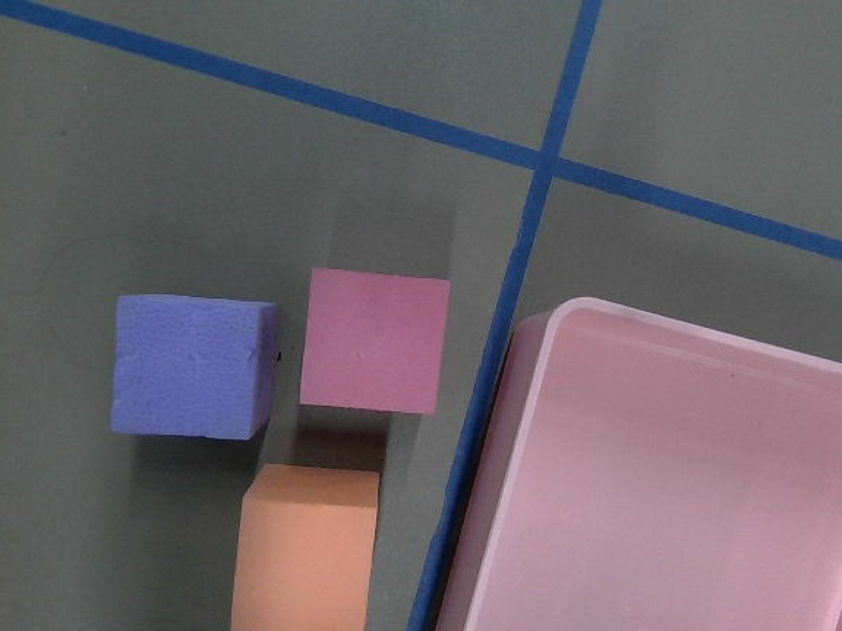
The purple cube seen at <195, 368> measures seventy millimetres across.
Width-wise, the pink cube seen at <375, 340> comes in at sixty millimetres.
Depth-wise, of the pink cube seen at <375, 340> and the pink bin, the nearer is the pink cube.
